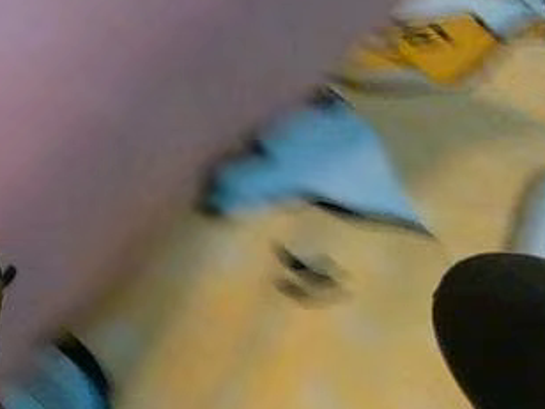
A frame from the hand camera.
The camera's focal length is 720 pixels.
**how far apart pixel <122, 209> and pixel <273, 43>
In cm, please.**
roughly 8.0 cm

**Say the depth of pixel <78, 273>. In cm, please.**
roughly 18.6 cm

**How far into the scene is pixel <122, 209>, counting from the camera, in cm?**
roughly 19.5 cm

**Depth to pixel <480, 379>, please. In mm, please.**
roughly 98 mm

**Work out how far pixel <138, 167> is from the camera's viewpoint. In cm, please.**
roughly 19.7 cm

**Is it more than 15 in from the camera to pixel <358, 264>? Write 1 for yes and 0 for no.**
0

